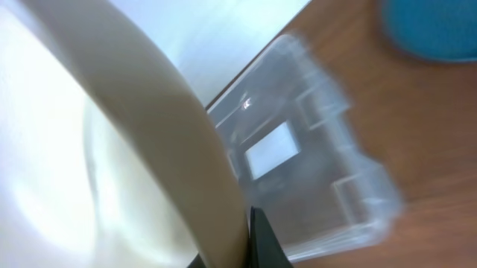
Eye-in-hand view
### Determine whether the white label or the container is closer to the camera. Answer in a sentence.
The container is nearer the lens.

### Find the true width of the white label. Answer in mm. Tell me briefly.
68 mm, roughly.

